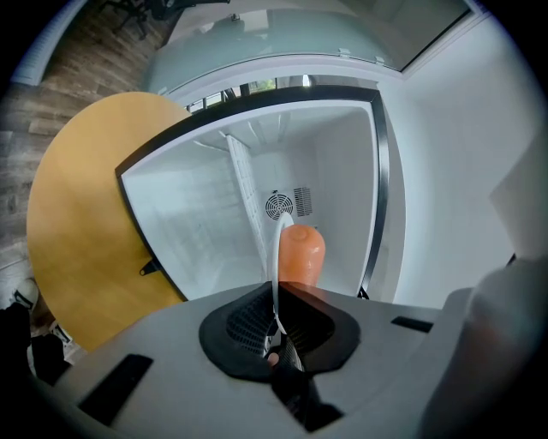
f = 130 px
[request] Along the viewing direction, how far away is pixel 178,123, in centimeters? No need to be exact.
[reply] 12 cm.
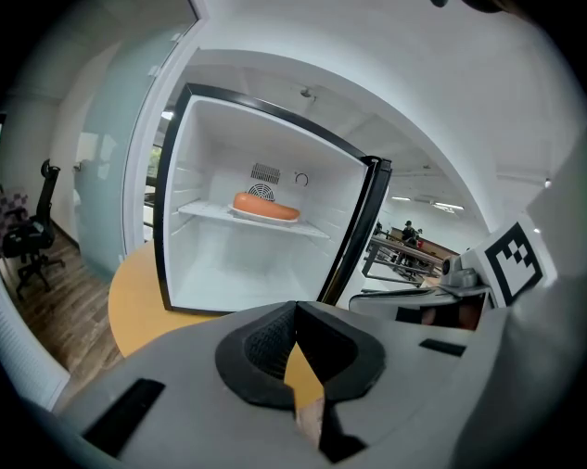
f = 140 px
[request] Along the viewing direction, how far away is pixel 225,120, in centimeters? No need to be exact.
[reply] 20 cm.
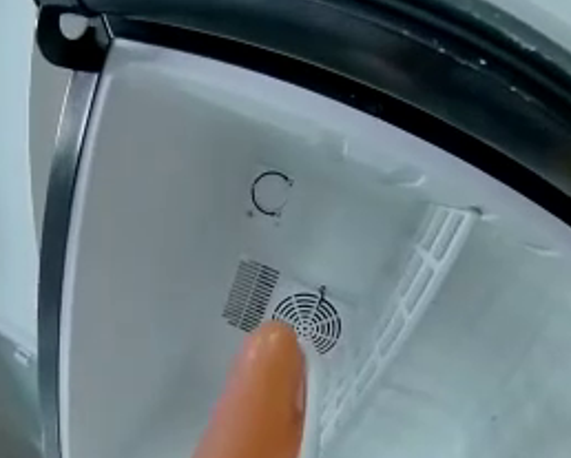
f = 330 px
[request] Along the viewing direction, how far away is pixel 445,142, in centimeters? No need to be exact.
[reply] 13 cm.
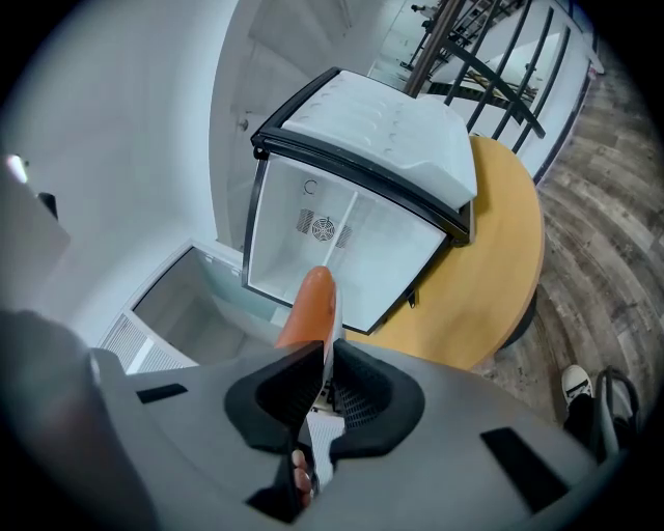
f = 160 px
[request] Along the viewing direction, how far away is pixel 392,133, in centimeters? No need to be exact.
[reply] 27 cm.
